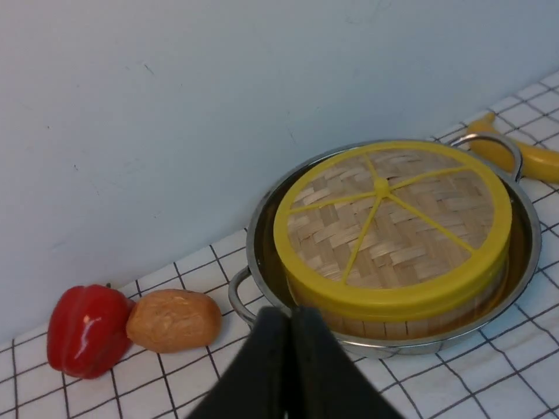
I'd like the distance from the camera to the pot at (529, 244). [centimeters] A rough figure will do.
around 46 centimeters

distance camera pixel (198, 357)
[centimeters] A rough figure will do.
around 52 centimeters

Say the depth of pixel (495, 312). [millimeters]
around 418 millimeters

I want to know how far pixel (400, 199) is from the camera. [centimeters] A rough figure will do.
around 46 centimeters

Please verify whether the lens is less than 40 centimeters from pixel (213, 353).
nope

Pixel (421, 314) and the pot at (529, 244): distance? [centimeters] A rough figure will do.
around 13 centimeters

